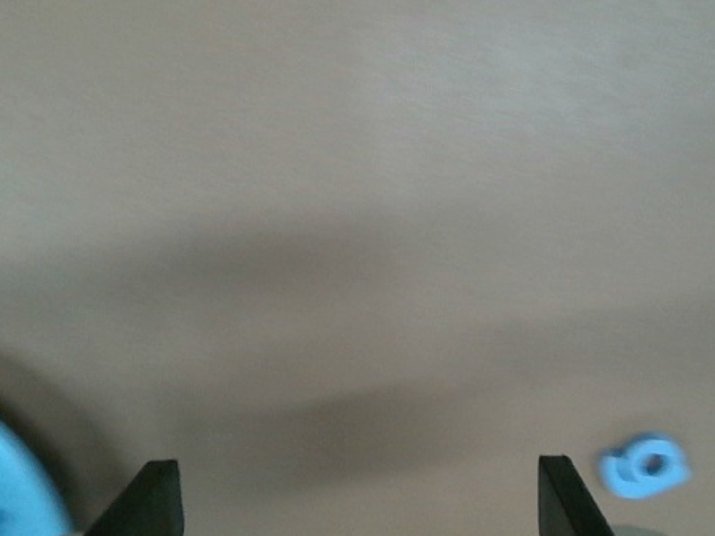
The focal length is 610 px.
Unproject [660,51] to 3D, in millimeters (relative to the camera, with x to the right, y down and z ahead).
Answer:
(122, -87, 233)

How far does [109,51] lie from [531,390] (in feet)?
0.729

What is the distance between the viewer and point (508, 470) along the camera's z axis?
0.265 metres

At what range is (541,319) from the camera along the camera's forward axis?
25.3 centimetres

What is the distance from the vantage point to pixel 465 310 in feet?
0.834

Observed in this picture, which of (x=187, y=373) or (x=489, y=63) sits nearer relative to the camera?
(x=489, y=63)

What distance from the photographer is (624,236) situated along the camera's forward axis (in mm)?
246

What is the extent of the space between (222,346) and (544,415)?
14.1 centimetres

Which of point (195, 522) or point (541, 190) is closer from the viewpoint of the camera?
point (541, 190)

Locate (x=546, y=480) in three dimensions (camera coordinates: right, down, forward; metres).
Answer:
(0.043, 0.049, 0.138)

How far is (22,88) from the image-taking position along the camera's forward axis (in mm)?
248

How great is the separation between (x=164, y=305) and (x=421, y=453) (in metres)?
0.126

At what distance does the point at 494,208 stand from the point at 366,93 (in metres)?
0.069

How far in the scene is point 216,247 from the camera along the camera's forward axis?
0.255 meters

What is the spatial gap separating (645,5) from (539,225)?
0.318 feet

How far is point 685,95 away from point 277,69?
165 millimetres

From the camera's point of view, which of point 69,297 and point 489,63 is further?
point 69,297

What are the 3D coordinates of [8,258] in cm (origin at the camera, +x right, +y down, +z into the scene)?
(-14.4, -0.4, 26.0)

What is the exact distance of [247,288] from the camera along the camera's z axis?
257 mm

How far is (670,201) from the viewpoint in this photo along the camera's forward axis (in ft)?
0.795

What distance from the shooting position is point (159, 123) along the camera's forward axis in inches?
9.75
